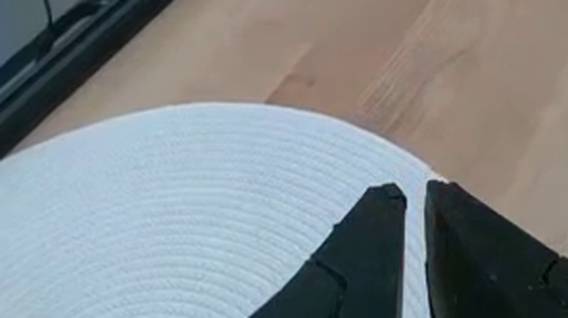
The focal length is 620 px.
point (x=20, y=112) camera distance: 36.8 cm
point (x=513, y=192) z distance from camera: 29.5 cm
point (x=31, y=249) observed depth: 32.4 cm
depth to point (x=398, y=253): 8.0 cm
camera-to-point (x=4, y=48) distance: 182.9 cm
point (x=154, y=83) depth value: 38.4 cm
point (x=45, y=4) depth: 190.1 cm
